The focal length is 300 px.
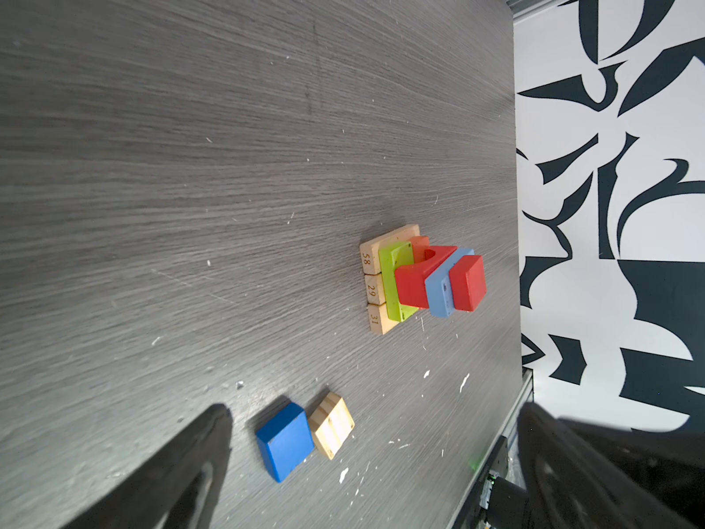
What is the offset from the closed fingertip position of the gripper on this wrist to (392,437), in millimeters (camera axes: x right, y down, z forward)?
(36, 113, 203)

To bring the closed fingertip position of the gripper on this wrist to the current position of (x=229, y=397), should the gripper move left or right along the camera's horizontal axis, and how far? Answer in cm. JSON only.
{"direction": "left", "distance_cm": 7.6}

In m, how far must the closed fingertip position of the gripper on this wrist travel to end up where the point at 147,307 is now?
0.120

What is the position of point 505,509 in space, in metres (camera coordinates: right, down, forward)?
(0.225, 0.334, 0.431)

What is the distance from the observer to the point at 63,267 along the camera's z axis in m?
0.129

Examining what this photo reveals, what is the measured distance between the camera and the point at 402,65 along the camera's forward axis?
0.284 metres

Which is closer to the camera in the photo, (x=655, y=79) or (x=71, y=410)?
(x=71, y=410)

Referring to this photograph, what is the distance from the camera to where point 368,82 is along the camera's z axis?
9.90 inches

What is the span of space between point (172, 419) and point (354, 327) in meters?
0.134

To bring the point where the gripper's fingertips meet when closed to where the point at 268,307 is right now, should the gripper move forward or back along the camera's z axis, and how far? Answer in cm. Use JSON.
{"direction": "forward", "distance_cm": 9.9}

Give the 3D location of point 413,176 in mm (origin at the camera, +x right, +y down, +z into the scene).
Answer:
(66, -87, 305)

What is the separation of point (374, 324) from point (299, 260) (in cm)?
9.3

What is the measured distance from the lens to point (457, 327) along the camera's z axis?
392mm

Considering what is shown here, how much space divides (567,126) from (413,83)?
438 mm

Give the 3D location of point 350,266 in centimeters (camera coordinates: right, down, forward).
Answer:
(0.0, 0.0, 24.6)

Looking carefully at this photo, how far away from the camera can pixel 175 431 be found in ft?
0.528

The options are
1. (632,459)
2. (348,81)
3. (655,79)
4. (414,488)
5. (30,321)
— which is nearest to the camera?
(30,321)

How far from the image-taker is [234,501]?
18.6 centimetres

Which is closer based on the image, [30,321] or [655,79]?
[30,321]

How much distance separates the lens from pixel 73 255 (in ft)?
0.429

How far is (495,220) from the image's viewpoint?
0.484 m

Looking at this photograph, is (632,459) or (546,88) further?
(546,88)

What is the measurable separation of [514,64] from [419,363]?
612 mm

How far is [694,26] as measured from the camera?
16.07 inches

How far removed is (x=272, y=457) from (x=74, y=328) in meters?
0.119

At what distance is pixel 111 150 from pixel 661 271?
751mm

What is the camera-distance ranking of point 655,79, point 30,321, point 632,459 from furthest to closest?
point 655,79 → point 632,459 → point 30,321
